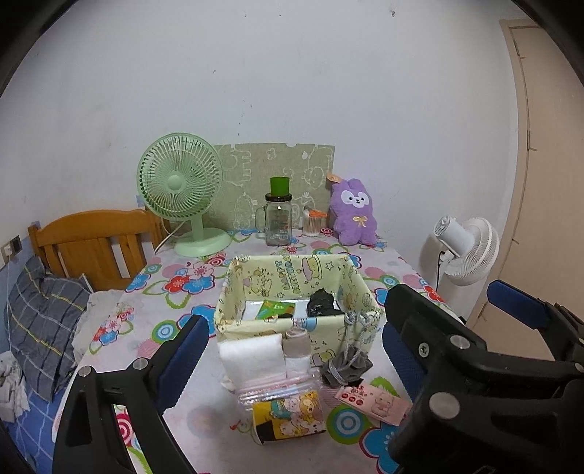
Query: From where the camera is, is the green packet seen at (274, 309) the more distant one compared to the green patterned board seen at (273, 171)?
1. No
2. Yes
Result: 1
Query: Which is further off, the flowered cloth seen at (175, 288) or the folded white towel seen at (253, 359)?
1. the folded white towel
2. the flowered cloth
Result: 2
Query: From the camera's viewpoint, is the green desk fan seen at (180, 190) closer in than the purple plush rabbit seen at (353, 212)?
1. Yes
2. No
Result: 1
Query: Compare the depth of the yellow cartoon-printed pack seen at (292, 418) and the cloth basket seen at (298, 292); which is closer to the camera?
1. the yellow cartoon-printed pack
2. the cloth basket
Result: 1
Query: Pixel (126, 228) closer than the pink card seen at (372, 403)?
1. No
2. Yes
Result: 1
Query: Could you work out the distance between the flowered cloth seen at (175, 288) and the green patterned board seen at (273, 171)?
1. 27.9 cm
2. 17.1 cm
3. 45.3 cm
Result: 3
